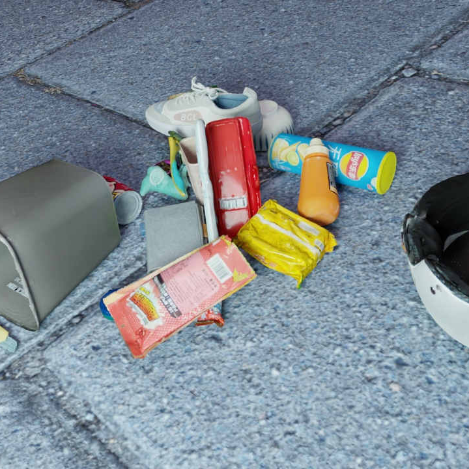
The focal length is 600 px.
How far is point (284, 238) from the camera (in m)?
0.886
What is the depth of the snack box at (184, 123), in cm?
122.4
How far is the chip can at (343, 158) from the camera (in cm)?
104.0
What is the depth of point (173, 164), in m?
1.071
